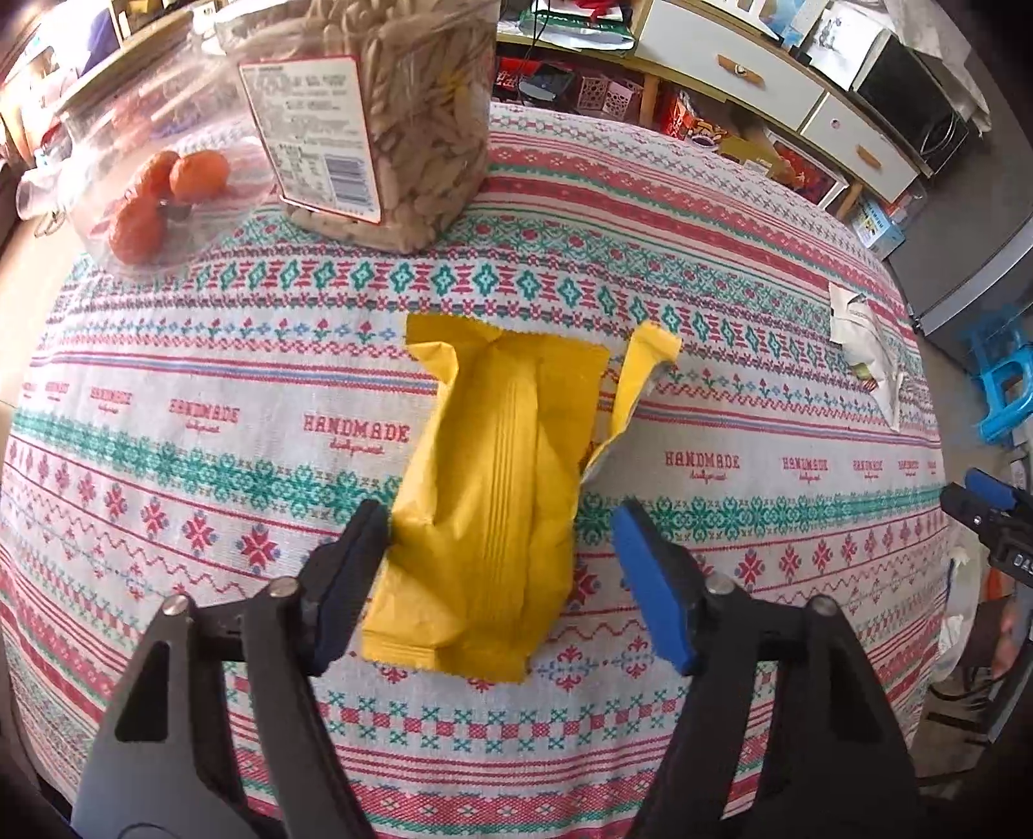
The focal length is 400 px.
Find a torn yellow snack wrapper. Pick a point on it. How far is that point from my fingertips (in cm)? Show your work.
Where the fingertips would meet: pixel (498, 510), depth ≈ 13.1 cm
Torn yellow snack wrapper: pixel (475, 578), depth ≈ 10.1 cm
Ahead = object depth − fingertip depth = 10.1 − 13.1 = -3.0 cm
Right of the fingertips ≈ -0.6 cm
Down from the fingertips ≈ 1.2 cm
Distance = √(ahead² + right² + down²) = √((-3.0)² + (-0.6)² + 1.2²) = 3.3 cm
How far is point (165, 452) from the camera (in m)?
0.12
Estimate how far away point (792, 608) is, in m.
0.06
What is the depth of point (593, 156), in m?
0.20
